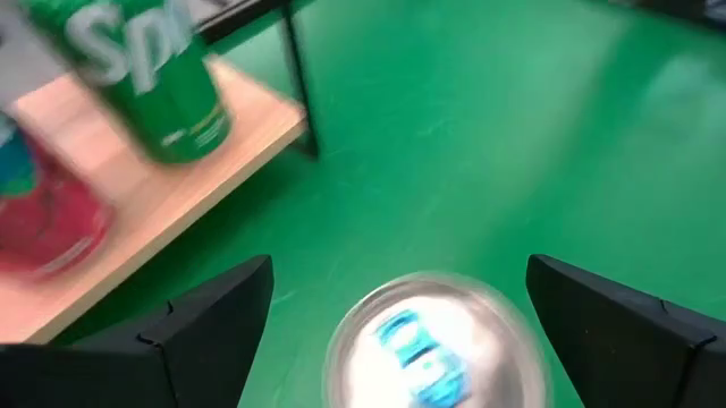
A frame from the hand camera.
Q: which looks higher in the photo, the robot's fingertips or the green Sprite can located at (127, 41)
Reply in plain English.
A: In the photo, the green Sprite can located at (127, 41) appears higher than the robot's fingertips.
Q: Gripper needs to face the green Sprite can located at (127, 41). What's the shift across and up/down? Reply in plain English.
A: 4.9 inches to the left and 2.8 inches up in the end effector's frame.
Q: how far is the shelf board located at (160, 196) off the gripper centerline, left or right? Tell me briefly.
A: 5.7 inches to the left, roughly.
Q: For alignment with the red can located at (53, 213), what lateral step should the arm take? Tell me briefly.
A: Best guess: 6.7 inches to the left.
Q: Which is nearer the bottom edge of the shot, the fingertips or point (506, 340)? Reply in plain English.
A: Point (506, 340) is closer to the bottom edge than the fingertips.
